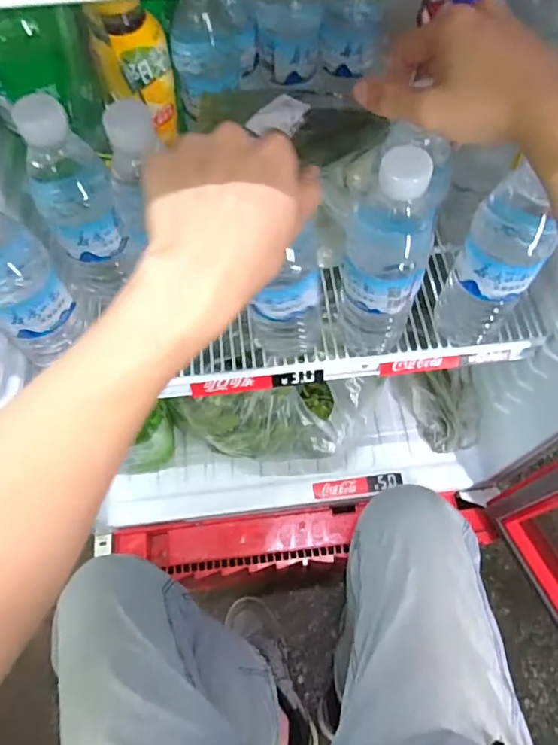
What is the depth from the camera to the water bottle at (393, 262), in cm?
41.8
